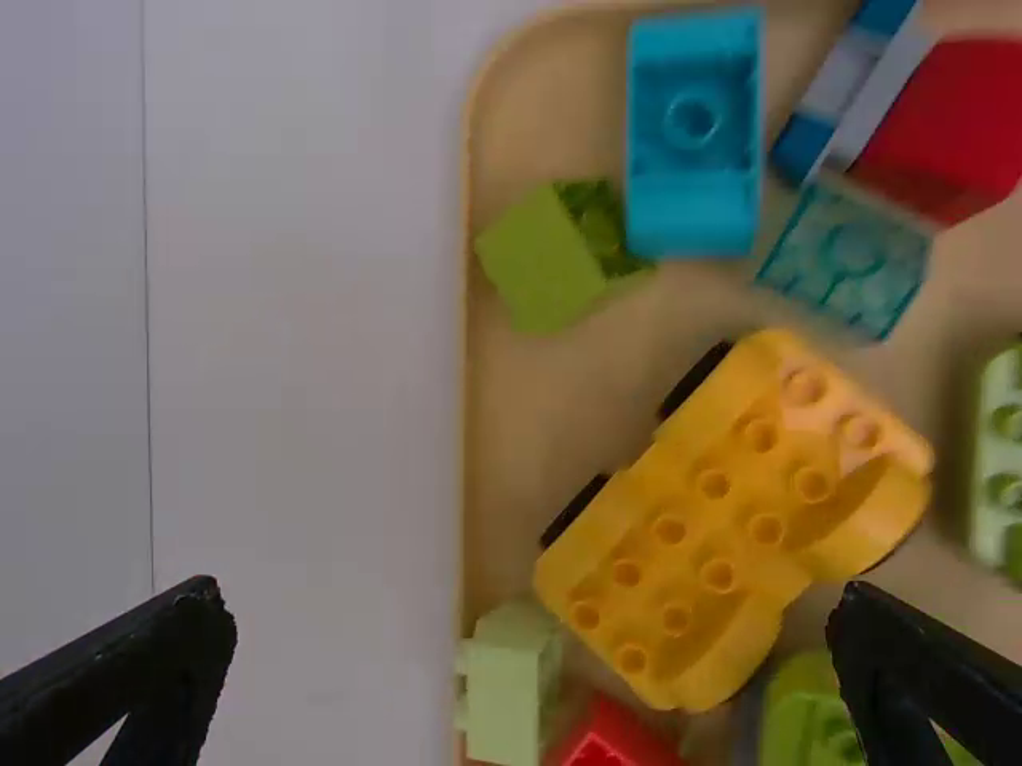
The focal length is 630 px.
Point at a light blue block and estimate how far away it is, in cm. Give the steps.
Position in the image: (693, 136)
Endpoints: (626, 133), (760, 133)
Size in pixels = 760 - 626 = 134 px
True size ~ 3.4 cm
Distance = focal length * true size / size in pixels = 630 * 3.4 / 134 = 16.0 cm
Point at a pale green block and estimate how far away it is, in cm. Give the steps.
Position in the image: (507, 687)
Endpoints: (463, 673), (546, 691)
Size in pixels = sqrt((546 - 463)**2 + (691 - 673)**2) = 85 px
True size ~ 2.3 cm
Distance = focal length * true size / size in pixels = 630 * 2.3 / 85 = 17.0 cm
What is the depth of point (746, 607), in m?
0.156
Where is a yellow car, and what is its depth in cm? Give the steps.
Position in the image: (719, 511)
Endpoints: (608, 667), (864, 392)
Size in pixels = sqrt((864 - 608)**2 + (667 - 392)**2) = 376 px
True size ~ 9.8 cm
Distance = focal length * true size / size in pixels = 630 * 9.8 / 376 = 16.4 cm
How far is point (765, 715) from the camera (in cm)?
16.2
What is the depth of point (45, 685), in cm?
6.2
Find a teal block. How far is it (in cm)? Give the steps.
Position in the image: (847, 254)
Endpoints: (787, 222), (914, 293)
Size in pixels = sqrt((914 - 787)**2 + (293 - 222)**2) = 145 px
True size ~ 3.4 cm
Distance = focal length * true size / size in pixels = 630 * 3.4 / 145 = 14.8 cm
